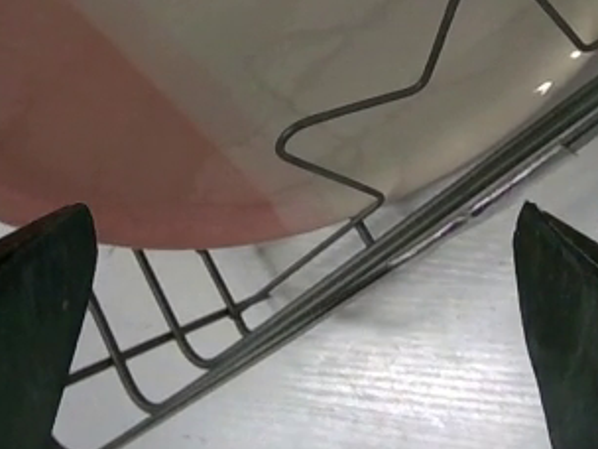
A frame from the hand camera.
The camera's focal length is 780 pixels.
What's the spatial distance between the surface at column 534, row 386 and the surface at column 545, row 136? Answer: approximately 0.110 m
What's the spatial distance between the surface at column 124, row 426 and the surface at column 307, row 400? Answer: approximately 0.095 m
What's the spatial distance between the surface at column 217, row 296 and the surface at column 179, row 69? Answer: approximately 0.157 m
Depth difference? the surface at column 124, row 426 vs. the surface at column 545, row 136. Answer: approximately 0.166 m
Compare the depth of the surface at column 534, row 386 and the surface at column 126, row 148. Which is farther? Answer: the surface at column 534, row 386
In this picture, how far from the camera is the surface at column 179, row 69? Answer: approximately 0.190 m
